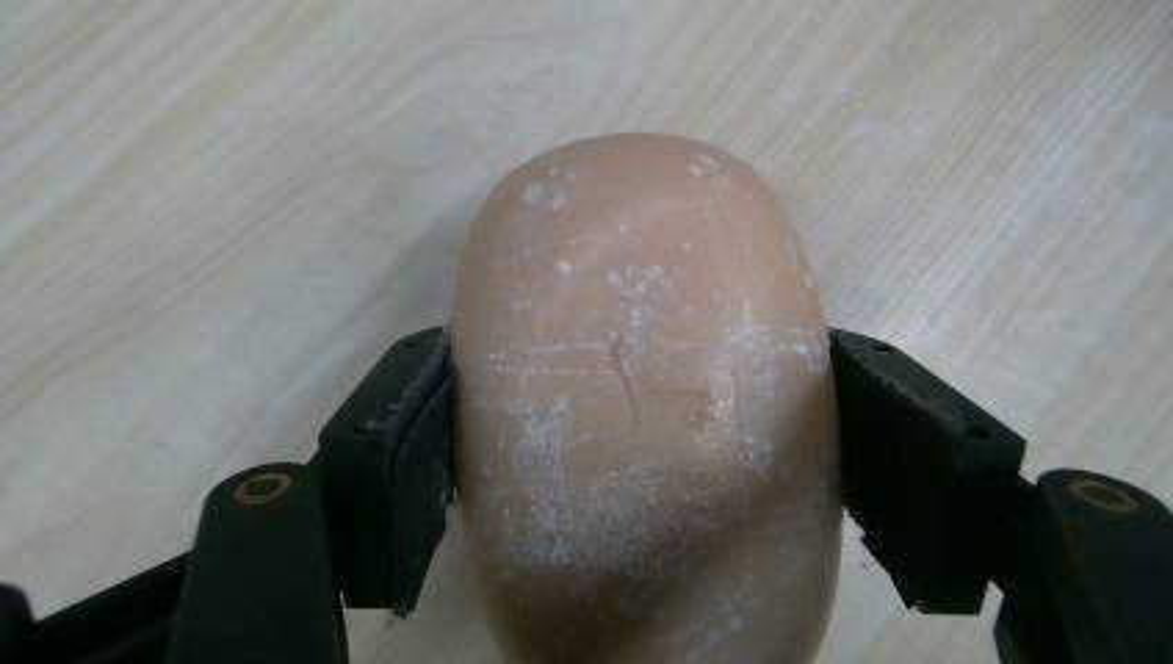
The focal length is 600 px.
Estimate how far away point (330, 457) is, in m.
0.067
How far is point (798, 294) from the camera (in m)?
0.085
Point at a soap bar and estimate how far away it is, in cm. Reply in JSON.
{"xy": [645, 421], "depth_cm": 7.6}
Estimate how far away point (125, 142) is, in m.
0.123
